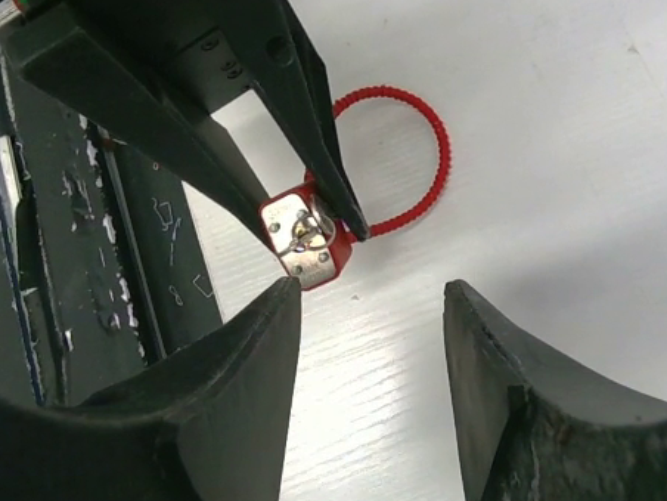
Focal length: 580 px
[request] Compute the depth of the point at <489, 141> in camera coordinates. Give it in inches.
[reply] 10.8
[request] Compute the depth of the point at <188, 2> in camera coordinates. Give it in inches.
[reply] 6.7
[request] Compute the depth of the point at <456, 82> in camera coordinates. Give it in inches.
[reply] 11.2
[request] Compute the depth of the point at <127, 291> in camera coordinates. Give it in inches.
[reply] 12.1
[request] Compute the depth of the point at <611, 325> in camera coordinates. Give it in inches.
[reply] 9.8
[request] Compute the depth of the point at <635, 36> in camera coordinates. Give it in inches.
[reply] 10.5
[request] If you measured straight from the point at <456, 82> to the point at <188, 2> with a ruler, what would you get? Give it in inches.
[reply] 6.1
[request] What's the spatial distance between the point at <611, 325> and the point at <540, 92>? Give it in inches.
[reply] 4.5
